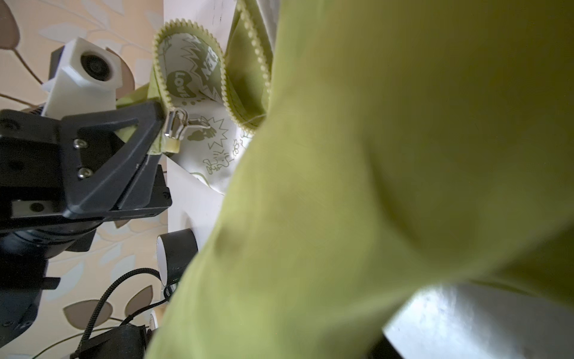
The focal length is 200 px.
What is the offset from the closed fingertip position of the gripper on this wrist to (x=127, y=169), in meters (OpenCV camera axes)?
(-0.106, -0.054, 0.034)

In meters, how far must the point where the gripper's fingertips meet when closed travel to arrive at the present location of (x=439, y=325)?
0.076

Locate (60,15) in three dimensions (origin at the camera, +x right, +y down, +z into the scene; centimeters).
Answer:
(-47.3, -30.1, 40.7)

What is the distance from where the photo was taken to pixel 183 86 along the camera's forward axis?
0.489 ft

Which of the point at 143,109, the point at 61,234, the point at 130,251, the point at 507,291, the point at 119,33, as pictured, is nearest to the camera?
the point at 507,291

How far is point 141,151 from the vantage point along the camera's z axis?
12.4cm

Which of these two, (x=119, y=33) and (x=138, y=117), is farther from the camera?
(x=119, y=33)

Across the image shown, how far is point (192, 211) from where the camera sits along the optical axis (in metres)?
0.378

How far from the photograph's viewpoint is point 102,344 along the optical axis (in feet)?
0.959

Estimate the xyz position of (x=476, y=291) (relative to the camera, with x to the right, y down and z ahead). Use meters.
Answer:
(0.081, 0.049, 0.089)

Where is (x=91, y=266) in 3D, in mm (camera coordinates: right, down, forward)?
(-503, 212, 498)

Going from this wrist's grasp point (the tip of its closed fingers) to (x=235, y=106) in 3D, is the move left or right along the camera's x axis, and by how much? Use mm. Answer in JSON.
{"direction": "left", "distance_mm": 37}

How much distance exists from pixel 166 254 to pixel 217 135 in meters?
0.271

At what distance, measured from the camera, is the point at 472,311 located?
0.297ft

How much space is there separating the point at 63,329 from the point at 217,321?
0.736 metres

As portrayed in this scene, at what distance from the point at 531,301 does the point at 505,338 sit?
1.9 cm

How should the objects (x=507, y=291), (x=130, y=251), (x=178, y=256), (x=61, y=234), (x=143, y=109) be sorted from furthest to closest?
(x=130, y=251) > (x=178, y=256) > (x=61, y=234) > (x=143, y=109) > (x=507, y=291)

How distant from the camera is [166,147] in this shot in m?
0.122

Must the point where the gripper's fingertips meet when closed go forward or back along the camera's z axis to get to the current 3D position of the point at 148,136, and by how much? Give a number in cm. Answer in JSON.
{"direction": "forward", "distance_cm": 2.5}

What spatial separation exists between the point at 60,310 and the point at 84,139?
621 millimetres

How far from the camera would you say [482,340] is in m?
0.089

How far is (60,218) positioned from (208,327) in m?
0.154

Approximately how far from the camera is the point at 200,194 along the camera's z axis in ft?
1.129

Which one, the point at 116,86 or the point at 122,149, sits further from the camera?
the point at 116,86

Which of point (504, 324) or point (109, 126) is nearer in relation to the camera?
point (504, 324)

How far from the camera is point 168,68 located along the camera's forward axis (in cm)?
13.4

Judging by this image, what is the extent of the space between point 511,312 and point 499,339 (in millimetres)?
13
